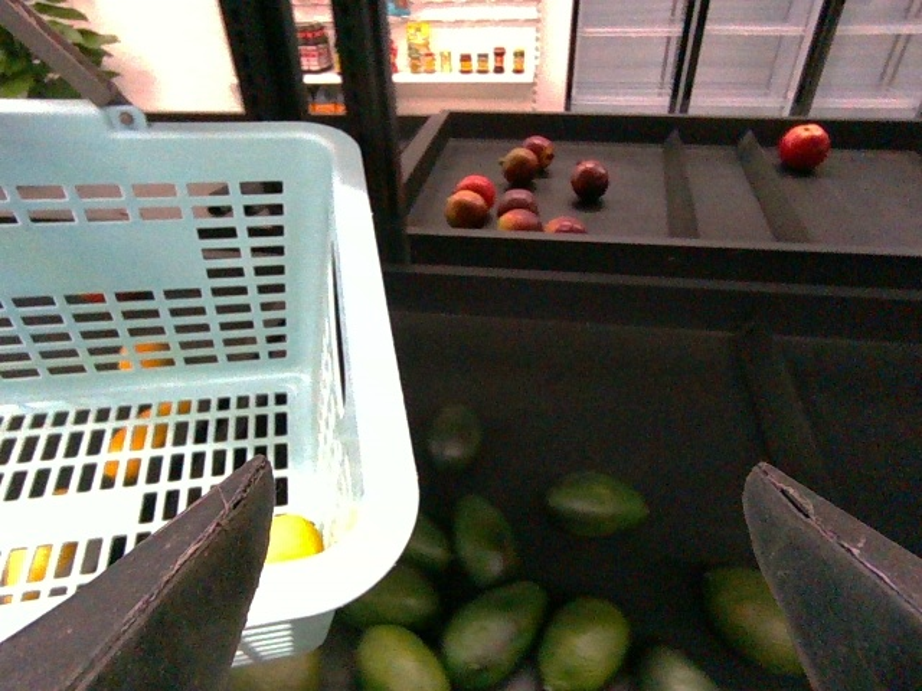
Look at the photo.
Check: the lemon @ x=296, y=539 lies to the left of the end effector?
1: No
2: Yes
2
Check: the basket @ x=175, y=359 lies to the left of the end effector?
1: No
2: Yes
2
Depth estimate for the lemon @ x=296, y=539, please.
1: 76.5 cm
2: 34.8 cm
3: 168.1 cm
2
What's the along-axis gap between the gripper tips and the basket?
1: 60.8 cm
2: 28.9 cm
2
